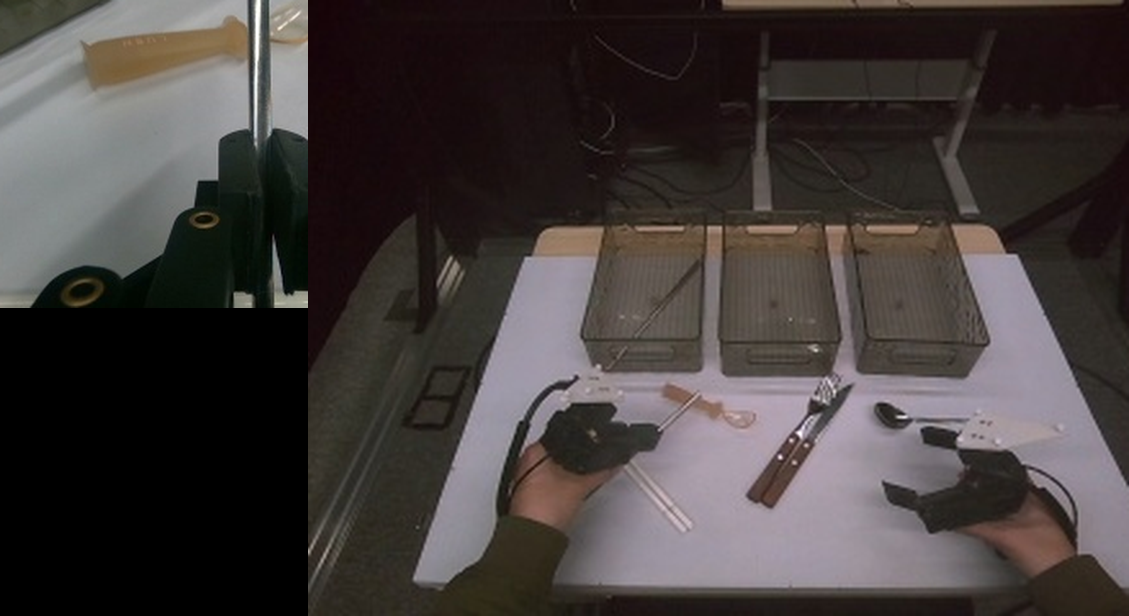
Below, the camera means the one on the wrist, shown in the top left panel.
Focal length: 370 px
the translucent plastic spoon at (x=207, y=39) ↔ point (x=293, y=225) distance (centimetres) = 12.2
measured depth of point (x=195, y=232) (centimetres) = 6.6
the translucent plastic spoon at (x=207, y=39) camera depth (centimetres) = 17.3
